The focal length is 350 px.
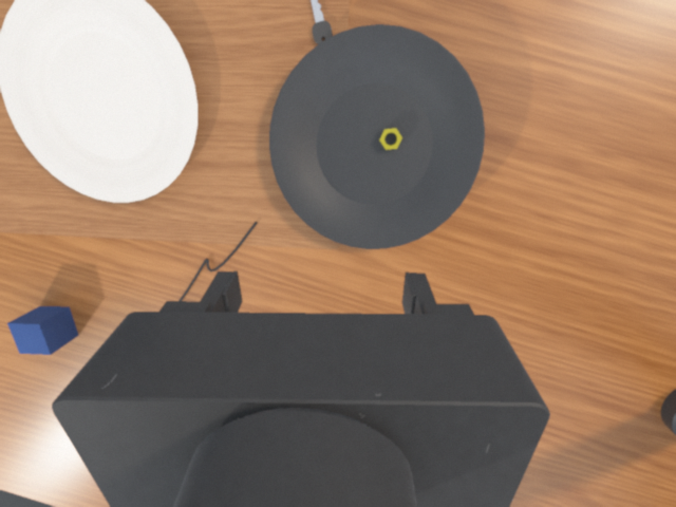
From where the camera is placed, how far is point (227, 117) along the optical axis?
368 mm

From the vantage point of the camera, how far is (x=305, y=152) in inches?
14.31

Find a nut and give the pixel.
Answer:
(391,146)

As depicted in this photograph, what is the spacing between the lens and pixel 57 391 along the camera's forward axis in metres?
0.536

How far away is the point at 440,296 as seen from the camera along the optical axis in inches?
16.19

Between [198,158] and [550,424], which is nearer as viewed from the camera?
[198,158]

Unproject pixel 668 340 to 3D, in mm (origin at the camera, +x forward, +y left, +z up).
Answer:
(398, -377, -99)

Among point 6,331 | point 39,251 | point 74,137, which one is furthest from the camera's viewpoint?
point 6,331

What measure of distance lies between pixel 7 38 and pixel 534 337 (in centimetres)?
65.4

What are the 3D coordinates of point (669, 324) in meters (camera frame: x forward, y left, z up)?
(0.392, -0.372, -0.080)

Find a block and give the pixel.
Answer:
(43, 330)

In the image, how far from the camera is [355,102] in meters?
0.346

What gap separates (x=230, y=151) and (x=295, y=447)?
36.3 cm

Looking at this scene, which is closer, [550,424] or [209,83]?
[209,83]

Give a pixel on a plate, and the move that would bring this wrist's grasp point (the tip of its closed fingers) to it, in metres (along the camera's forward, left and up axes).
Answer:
(351,124), offset (0.190, -0.021, 0.146)

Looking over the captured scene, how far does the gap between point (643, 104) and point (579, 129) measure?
2.19 inches

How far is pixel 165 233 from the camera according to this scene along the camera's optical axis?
423 millimetres

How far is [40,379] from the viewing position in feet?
1.746

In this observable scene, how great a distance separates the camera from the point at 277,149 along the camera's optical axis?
1.157 feet

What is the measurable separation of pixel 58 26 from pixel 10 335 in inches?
16.91

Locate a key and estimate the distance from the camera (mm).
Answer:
(320, 24), 327 mm
